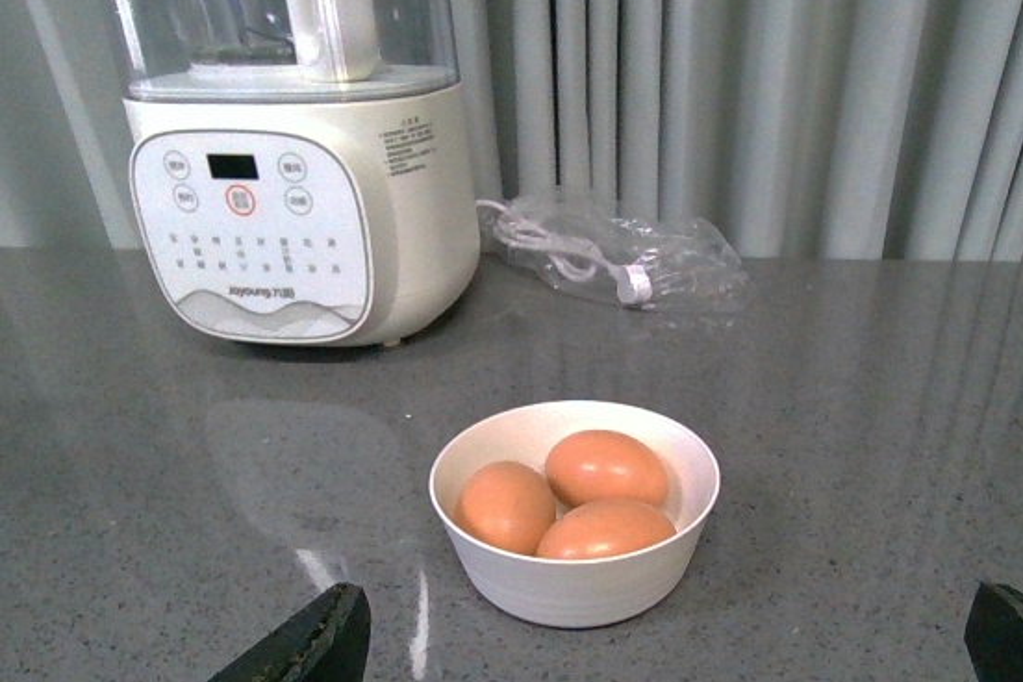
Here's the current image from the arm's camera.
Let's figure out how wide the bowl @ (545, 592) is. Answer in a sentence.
Measured across, the bowl @ (545, 592) comes to 10.9 cm.
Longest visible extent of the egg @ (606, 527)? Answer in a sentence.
Judging from the image, the egg @ (606, 527) is about 5.0 cm long.
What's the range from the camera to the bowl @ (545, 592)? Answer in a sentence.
In this image, the depth of the bowl @ (545, 592) is roughly 26.9 cm.
